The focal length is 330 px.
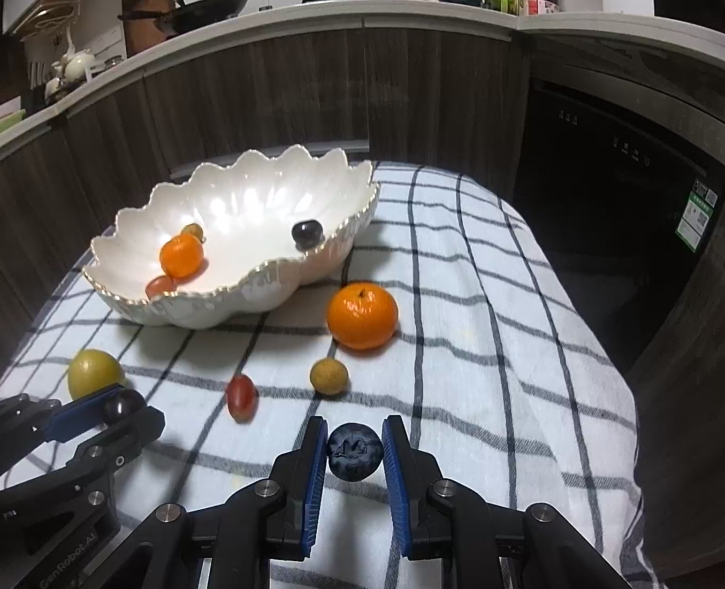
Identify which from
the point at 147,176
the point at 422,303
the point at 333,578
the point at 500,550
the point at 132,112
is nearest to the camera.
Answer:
the point at 500,550

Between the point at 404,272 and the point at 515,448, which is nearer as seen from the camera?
the point at 515,448

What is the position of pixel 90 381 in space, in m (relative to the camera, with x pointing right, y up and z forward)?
(-0.179, -0.050, 0.156)

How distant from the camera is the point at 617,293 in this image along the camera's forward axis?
0.431 m

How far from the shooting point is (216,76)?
2.126ft

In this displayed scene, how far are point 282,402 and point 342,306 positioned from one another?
70 mm

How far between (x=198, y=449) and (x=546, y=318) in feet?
0.839

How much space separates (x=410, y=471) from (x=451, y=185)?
1.292 feet

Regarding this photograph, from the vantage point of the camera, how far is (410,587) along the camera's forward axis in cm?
10.2

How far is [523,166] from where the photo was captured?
752 mm

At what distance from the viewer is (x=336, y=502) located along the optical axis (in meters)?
0.140

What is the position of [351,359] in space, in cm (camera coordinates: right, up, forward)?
(-0.7, -4.2, 21.1)

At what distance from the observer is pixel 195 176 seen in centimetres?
36.1

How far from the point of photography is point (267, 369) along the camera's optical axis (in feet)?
0.686

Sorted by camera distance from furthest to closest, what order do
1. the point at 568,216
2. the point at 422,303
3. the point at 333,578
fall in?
the point at 568,216, the point at 422,303, the point at 333,578

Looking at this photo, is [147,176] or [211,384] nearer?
[211,384]

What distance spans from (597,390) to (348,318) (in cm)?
17.2

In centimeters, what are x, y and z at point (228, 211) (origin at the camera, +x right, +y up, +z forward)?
(-16.2, 10.6, 37.2)

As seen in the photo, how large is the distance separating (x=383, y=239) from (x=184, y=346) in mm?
204

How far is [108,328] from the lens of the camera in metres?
0.249

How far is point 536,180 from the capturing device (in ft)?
2.261

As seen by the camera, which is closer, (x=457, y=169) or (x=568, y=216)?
(x=568, y=216)

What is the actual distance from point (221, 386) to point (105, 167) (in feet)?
3.427
